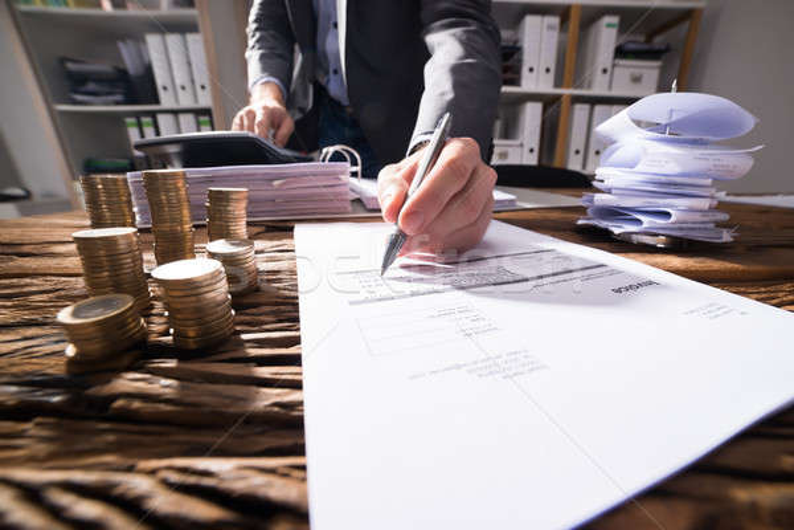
What's the overall length of the stack of document at 262,188? Tell me briefly.
Answer:
The true length of the stack of document at 262,188, not its pixel size, is 27.5cm.
How long is the white binder at 598,53 physically? Tell me briefly.
Answer:
A ruler laid along the white binder at 598,53 would read about 27.4cm.
What is the distance between the camera and the white binder at 598,53? Tell me briefly.
Answer:
From the lens, the white binder at 598,53 is about 145.4cm away.
